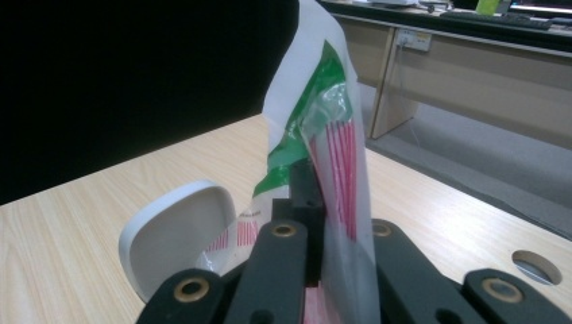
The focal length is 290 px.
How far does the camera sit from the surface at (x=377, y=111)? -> 1.702m
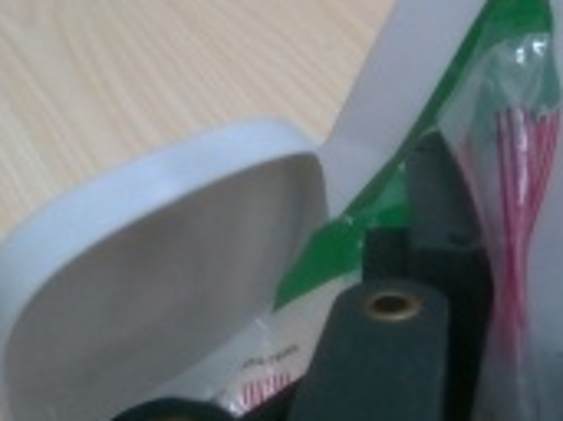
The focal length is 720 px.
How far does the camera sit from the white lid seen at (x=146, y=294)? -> 0.144m
